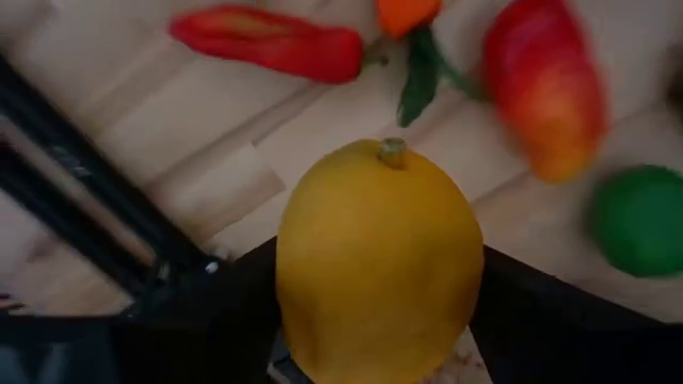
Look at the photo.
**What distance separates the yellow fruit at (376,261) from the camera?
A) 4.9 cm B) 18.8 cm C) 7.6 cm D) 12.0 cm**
C)

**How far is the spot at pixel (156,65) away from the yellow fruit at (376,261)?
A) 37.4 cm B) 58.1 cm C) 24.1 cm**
C)

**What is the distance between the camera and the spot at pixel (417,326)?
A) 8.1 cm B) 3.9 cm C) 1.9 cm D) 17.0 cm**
A)

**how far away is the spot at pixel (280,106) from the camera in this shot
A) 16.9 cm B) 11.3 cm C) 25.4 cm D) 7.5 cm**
C)

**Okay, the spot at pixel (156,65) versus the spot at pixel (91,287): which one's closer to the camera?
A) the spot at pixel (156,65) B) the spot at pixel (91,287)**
A)

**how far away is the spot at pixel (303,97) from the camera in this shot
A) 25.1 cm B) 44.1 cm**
A)

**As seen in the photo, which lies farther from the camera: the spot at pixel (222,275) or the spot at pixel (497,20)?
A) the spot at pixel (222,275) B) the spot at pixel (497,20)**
B)

